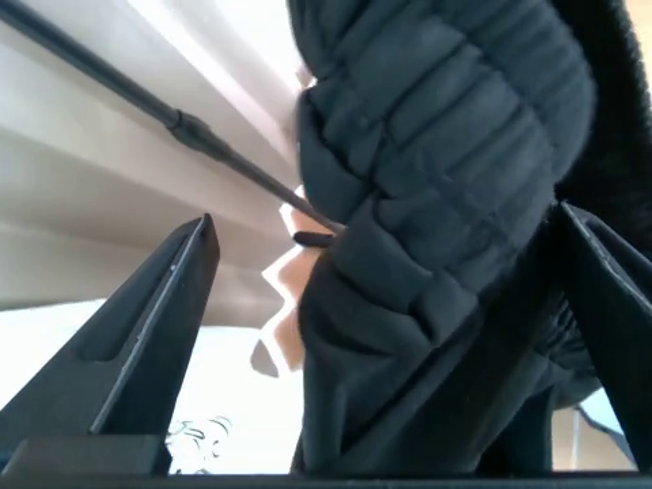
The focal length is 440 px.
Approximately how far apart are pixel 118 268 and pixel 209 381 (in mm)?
237

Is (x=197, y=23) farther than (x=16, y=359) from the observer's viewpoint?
Yes

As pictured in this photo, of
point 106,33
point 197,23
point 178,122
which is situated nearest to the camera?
point 178,122

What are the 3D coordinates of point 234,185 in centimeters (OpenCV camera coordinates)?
(-21.3, -14.0, 105.4)

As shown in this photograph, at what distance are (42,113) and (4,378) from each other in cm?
31.9

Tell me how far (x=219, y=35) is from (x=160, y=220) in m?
0.38

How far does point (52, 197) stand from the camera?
623mm

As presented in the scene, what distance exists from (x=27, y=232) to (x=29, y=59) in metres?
0.23

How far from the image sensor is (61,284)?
60.9 cm

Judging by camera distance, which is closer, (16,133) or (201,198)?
(16,133)

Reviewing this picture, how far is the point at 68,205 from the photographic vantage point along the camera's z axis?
653mm

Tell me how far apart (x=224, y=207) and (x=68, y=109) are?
1.235 feet

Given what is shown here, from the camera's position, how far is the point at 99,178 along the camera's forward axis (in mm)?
659

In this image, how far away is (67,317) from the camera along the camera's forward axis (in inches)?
22.39

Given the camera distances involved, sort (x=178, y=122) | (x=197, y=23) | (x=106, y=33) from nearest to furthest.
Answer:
(x=178, y=122), (x=106, y=33), (x=197, y=23)

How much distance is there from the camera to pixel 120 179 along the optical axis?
0.69m

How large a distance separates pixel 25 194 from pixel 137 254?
243mm

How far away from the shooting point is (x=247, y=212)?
1.06m

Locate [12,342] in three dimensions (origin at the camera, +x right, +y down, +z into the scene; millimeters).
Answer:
(-338, 107, 495)

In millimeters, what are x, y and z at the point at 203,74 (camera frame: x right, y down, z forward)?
(-230, -322, 843)

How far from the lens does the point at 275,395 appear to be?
0.79 meters

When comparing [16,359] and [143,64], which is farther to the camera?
[143,64]

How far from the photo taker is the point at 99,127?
674mm
